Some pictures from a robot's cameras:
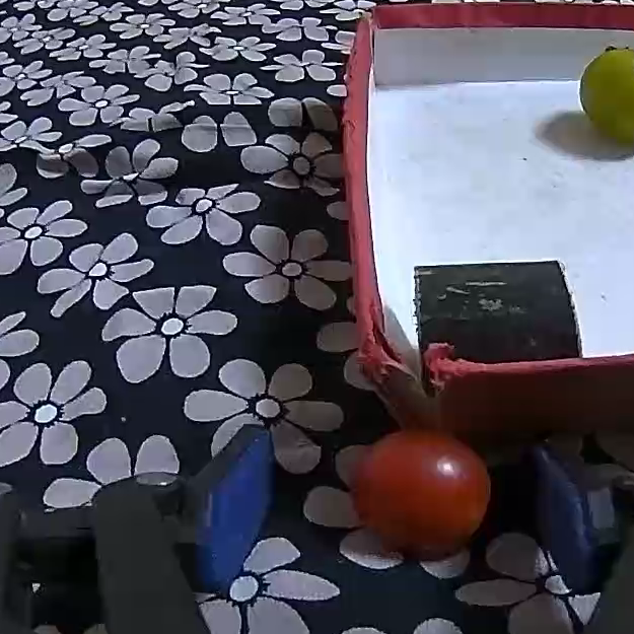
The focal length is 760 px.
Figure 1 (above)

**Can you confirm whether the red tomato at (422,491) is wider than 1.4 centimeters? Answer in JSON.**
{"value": true}

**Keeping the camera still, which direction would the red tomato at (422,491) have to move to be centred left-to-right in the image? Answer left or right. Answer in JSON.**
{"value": "left"}

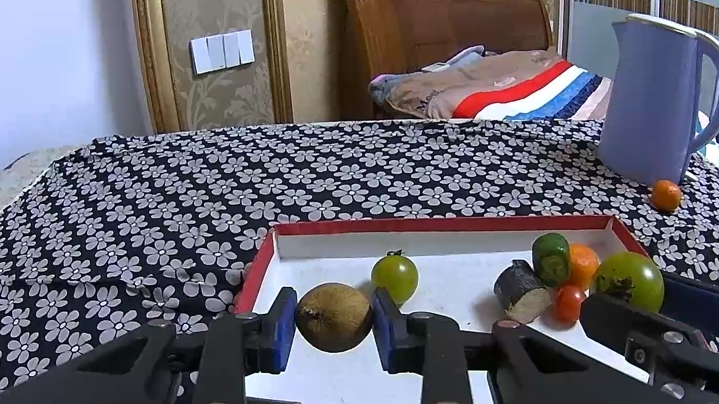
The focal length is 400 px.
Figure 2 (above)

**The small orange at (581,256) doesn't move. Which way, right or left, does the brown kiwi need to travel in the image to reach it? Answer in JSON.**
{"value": "right"}

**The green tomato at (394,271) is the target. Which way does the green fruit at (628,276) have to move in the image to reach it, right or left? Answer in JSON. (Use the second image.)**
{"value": "left"}

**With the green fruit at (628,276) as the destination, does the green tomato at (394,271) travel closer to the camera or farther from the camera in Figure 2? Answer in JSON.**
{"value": "closer"}

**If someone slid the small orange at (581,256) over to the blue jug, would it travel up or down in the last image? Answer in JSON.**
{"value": "up"}

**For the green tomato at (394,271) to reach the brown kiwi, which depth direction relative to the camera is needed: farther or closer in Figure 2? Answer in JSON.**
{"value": "closer"}

